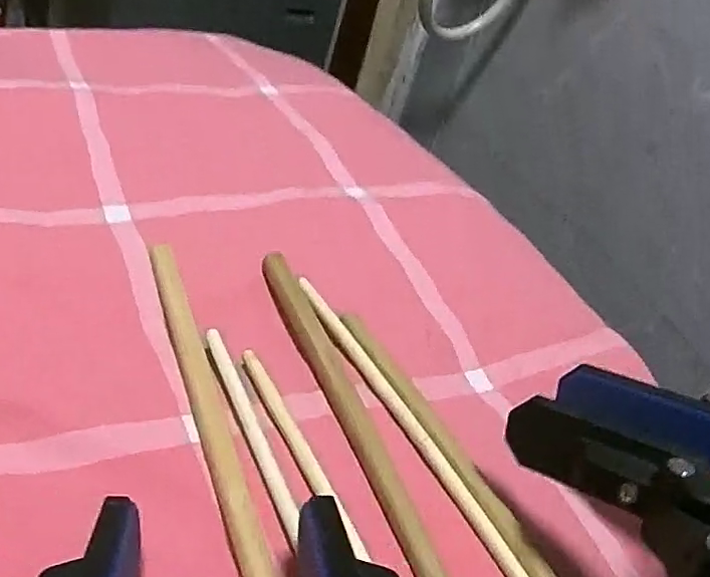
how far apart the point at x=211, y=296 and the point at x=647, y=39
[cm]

Approximately 71.9 centimeters

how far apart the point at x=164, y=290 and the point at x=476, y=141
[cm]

Approximately 84.3 centimeters

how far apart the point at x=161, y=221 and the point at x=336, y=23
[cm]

Approximately 116.1 centimeters

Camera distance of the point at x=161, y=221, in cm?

Approximately 22.2 centimeters

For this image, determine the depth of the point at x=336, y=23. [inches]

Approximately 49.1 inches

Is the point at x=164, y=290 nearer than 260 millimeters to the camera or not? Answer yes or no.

Yes

